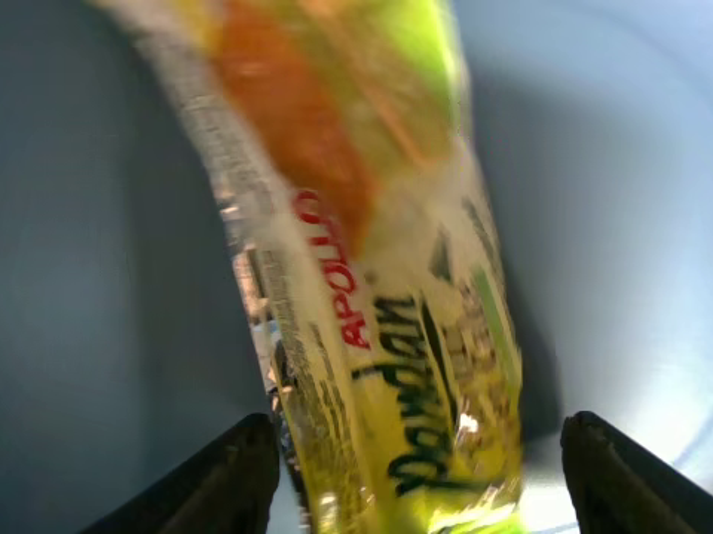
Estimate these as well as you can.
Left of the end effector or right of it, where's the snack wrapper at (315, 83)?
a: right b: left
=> b
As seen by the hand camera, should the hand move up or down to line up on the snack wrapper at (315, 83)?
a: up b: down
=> a
